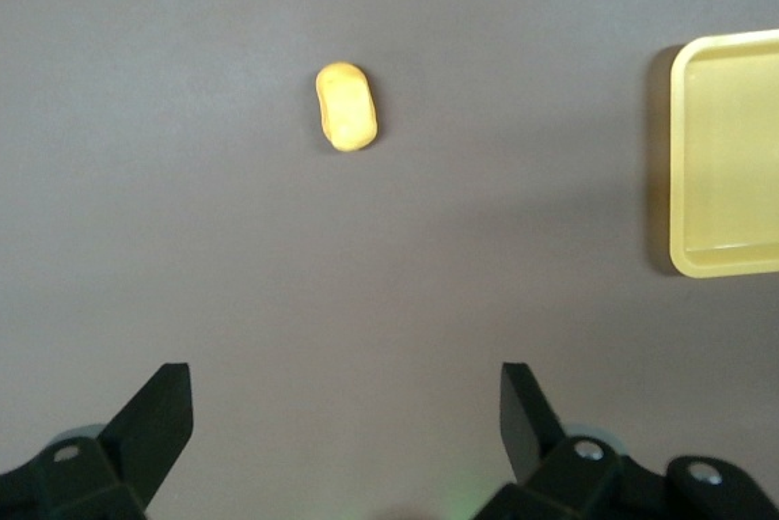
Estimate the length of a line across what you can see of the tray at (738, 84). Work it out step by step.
True size ≈ 25.9 cm
Edge pixels: (739, 34), (739, 273)
Size in the image = 273 - 34 = 239 px
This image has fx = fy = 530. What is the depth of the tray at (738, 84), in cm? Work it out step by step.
Depth = focal length × true size / size in the image = 530 × 25.9 / 239 = 57.4 cm
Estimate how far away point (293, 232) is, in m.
0.606
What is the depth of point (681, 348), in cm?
61.9
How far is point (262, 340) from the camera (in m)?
0.630
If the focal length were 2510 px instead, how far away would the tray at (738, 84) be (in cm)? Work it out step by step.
Depth = focal length × true size / size in the image = 2510 × 25.9 / 239 = 272.0 cm
